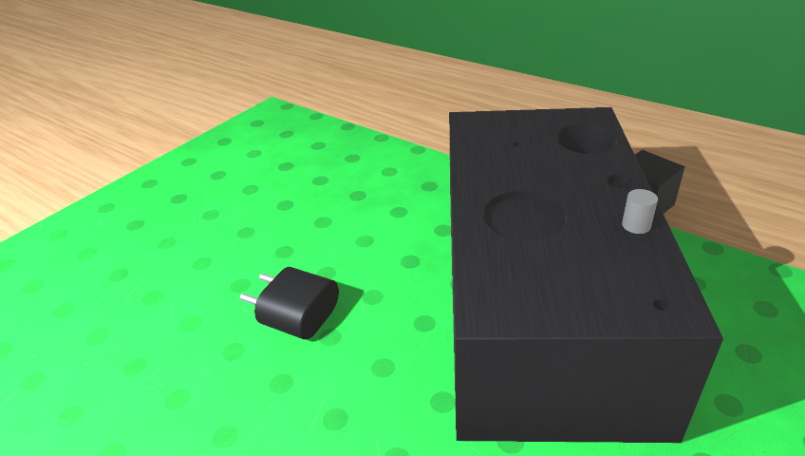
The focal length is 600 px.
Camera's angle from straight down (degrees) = 52
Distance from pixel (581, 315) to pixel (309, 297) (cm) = 15.5
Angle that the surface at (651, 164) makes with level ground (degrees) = 0
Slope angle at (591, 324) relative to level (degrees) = 0
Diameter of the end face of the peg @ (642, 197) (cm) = 1.3
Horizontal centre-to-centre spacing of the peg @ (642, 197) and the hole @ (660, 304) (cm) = 5.4
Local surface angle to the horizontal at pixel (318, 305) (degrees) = 90
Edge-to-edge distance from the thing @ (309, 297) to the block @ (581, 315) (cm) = 6.8
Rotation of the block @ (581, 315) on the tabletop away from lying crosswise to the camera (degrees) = 87
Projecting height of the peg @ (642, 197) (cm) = 1.7
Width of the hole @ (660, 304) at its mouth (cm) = 0.6
